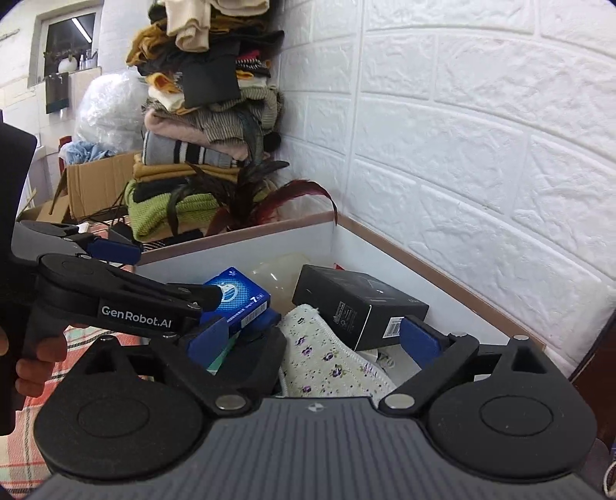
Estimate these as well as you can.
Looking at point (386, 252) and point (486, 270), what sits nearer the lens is point (486, 270).
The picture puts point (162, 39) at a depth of 28.5 cm.
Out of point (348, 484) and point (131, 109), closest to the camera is point (348, 484).
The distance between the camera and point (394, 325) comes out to 25.1 cm.
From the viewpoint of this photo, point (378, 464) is 4.0 cm away.
